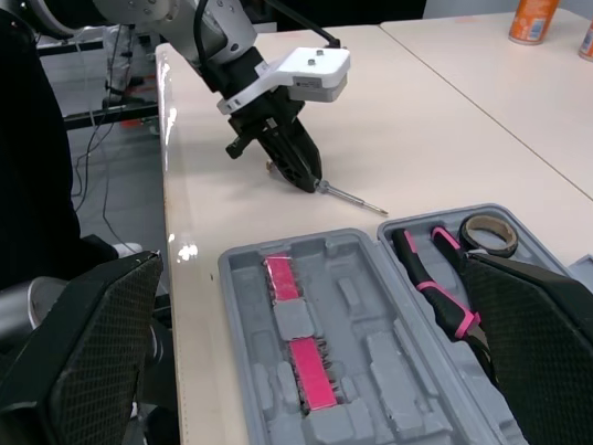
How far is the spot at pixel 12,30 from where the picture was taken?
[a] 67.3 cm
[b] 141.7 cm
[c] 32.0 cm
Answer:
c
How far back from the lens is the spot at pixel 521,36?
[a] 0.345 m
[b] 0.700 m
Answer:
b
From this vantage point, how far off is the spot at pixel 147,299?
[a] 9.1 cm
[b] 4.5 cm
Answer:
a
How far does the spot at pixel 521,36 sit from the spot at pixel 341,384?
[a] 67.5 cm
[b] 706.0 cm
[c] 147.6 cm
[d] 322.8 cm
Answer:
a
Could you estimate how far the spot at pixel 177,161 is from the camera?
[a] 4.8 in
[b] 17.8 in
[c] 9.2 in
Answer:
b
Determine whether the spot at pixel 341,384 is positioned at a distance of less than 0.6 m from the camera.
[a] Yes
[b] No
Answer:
a
